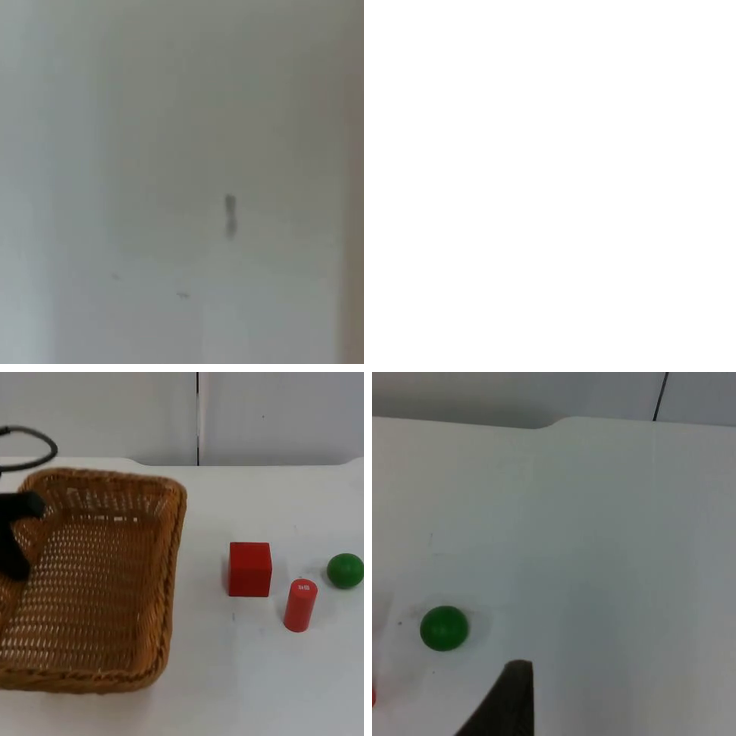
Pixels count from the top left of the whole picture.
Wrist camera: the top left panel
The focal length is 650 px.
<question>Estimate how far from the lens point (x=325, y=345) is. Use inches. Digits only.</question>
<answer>8.1</answer>
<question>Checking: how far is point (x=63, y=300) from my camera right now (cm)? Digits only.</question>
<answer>18.0</answer>
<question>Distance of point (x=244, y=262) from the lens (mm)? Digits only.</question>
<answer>192</answer>
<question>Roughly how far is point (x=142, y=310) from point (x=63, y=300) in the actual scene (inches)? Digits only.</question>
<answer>0.9</answer>
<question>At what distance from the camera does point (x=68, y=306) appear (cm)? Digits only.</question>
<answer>18.1</answer>
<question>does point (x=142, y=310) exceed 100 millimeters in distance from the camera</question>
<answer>yes</answer>
